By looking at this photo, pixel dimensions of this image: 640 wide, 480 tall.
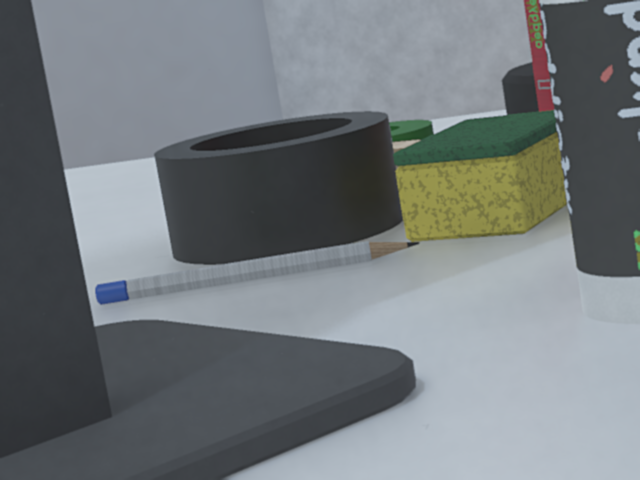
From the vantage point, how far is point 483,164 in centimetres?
69.2

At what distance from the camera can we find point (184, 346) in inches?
21.71

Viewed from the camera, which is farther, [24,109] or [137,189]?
[137,189]

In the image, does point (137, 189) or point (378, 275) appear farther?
point (137, 189)

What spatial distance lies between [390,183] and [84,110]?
3.445 metres

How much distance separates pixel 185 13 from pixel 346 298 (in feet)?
13.049

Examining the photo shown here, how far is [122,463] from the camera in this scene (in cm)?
43.4

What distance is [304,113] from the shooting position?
490.9 cm

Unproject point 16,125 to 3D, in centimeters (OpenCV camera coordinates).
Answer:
(-8.2, -3.1, 45.7)

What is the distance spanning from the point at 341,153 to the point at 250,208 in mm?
46

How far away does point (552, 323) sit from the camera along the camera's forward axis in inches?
21.34

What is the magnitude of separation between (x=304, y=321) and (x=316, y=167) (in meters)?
0.136

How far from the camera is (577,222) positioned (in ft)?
1.753

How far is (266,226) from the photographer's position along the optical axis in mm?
727

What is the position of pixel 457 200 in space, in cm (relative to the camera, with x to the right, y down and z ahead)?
(5.7, -1.6, 70.1)

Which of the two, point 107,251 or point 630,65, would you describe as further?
point 107,251

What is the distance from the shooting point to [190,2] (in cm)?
456.2
